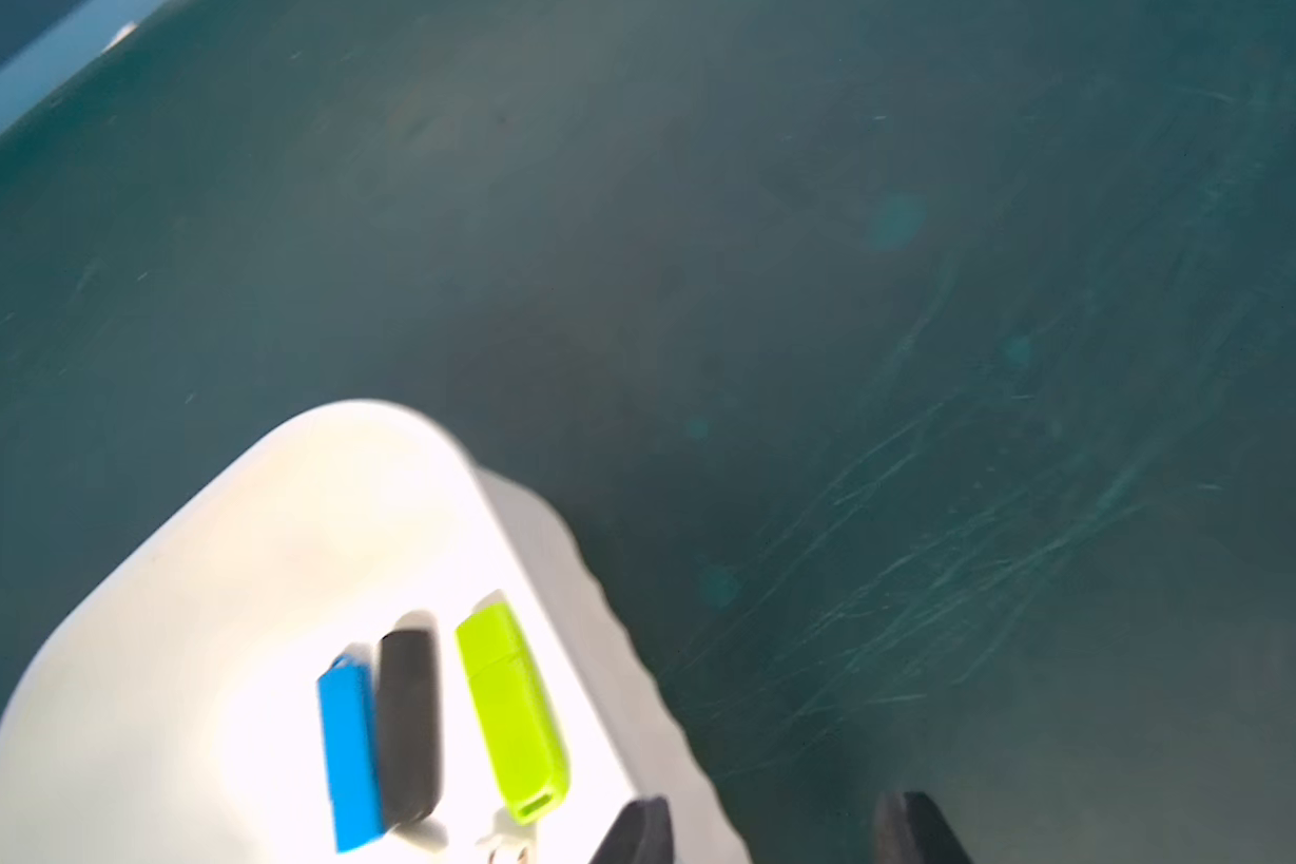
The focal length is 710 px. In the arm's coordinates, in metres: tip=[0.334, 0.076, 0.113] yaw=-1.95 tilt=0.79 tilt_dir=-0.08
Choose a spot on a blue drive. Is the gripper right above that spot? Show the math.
Blue drive: pixel (347, 683)
Going straight down, the gripper lands at: (869, 769)
Error right in the picture ≈ -0.171 m
Error up in the picture ≈ 0.019 m
Picture right, in the arm's axes = (cos(yaw), sin(yaw)) = (cos(-1.95), sin(-1.95)) = (-0.370, -0.929)
Picture up, in the arm's axes = (-sin(yaw), cos(yaw)) = (0.929, -0.370)
Move = error right × picture right + error up × picture up = -0.171 × (-0.370, -0.929) + 0.019 × (0.929, -0.370) = (0.081, 0.152) m
Goal = tip + move = (0.334, 0.076) + (0.081, 0.152) = (0.415, 0.228) m
Distance to move = √(0.081² + 0.152²) = 0.172 m
Lined up (within 0.02 m)? 0.172 ≥ 0.02, so no
